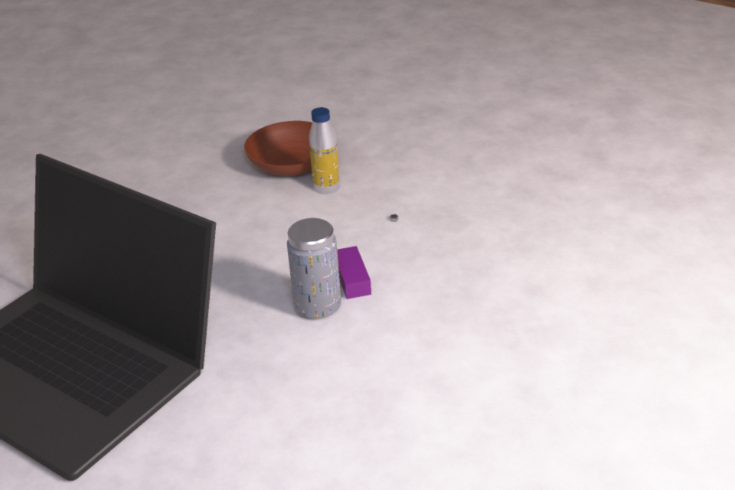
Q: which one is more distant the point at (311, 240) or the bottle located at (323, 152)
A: The bottle located at (323, 152)
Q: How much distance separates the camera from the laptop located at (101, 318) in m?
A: Roughly 1.46 m
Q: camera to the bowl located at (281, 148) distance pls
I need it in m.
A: Roughly 1.85 m
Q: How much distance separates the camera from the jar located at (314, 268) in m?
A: Roughly 1.40 m
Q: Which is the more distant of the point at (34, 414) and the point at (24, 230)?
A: The point at (24, 230)
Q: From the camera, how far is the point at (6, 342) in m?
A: Roughly 1.43 m
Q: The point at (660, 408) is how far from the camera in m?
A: Roughly 1.28 m
